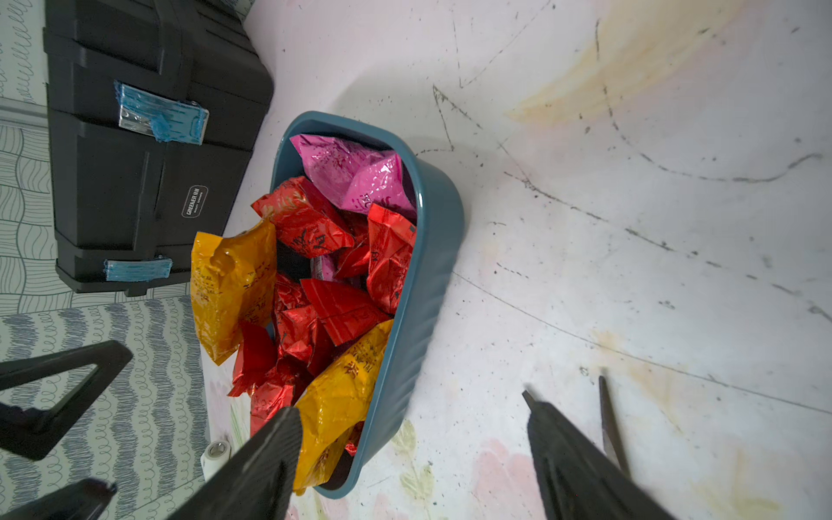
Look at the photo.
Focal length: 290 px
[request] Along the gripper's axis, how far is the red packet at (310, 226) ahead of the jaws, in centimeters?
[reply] 14 cm
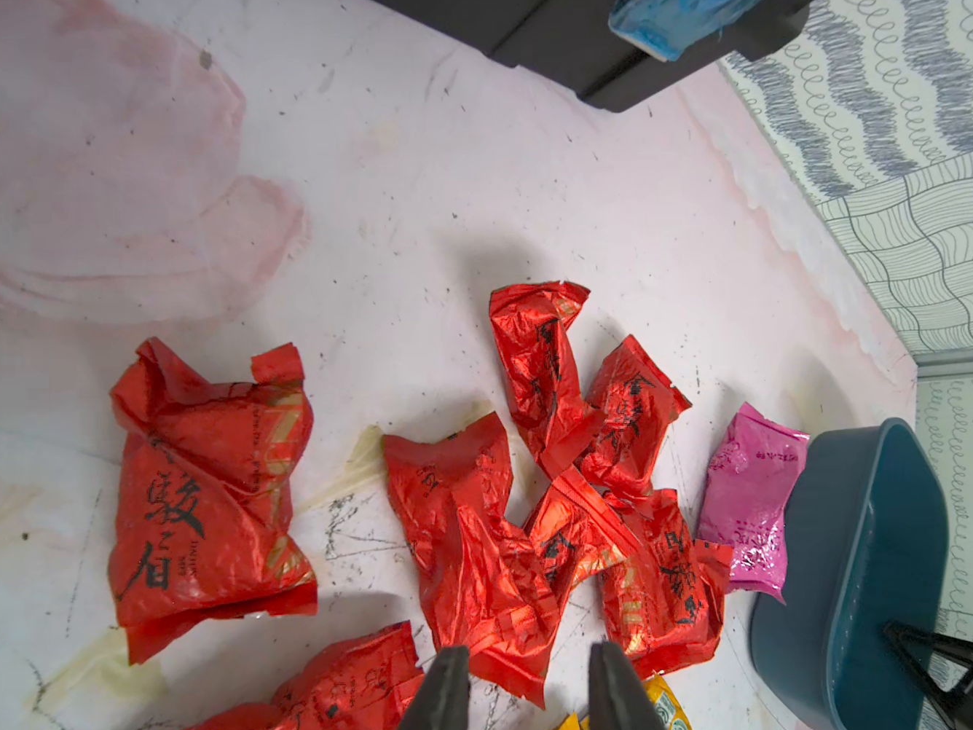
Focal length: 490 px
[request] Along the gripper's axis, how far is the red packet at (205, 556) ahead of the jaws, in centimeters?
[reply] 4 cm
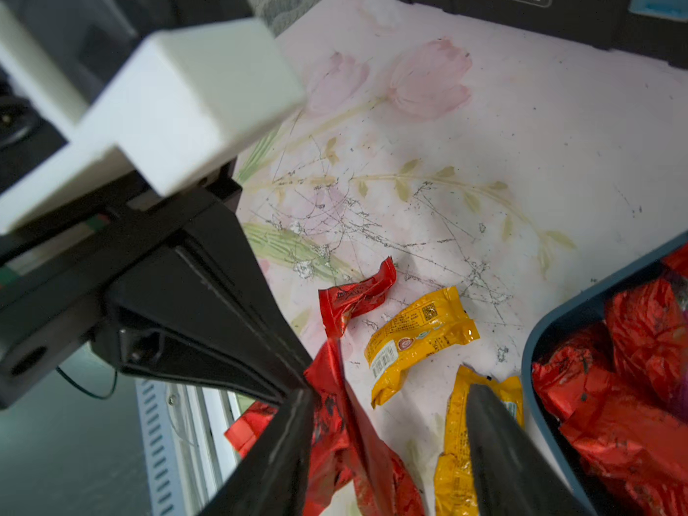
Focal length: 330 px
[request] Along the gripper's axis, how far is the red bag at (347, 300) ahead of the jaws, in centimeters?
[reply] 19 cm
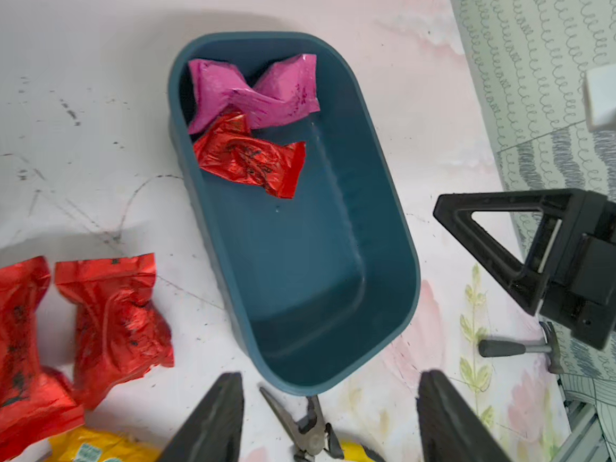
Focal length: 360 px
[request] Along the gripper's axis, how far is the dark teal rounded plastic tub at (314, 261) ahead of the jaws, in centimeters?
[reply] 20 cm
